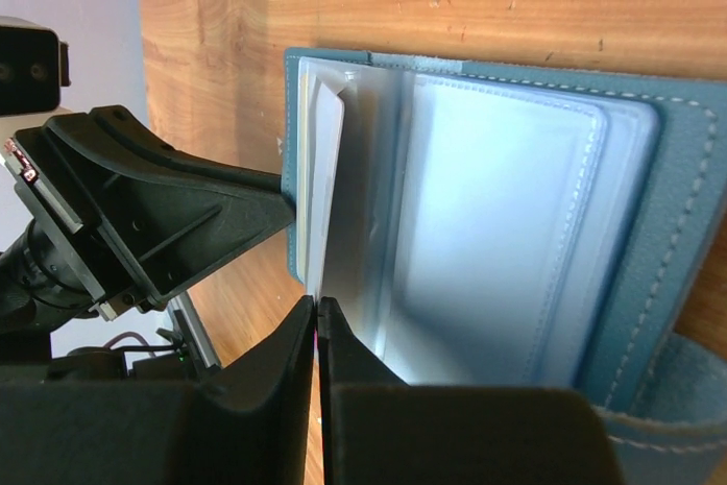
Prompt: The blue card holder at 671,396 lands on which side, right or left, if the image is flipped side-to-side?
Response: left

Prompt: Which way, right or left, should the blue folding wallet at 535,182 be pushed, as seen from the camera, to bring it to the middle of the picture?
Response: left

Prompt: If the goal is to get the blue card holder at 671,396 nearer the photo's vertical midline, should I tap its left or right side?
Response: right

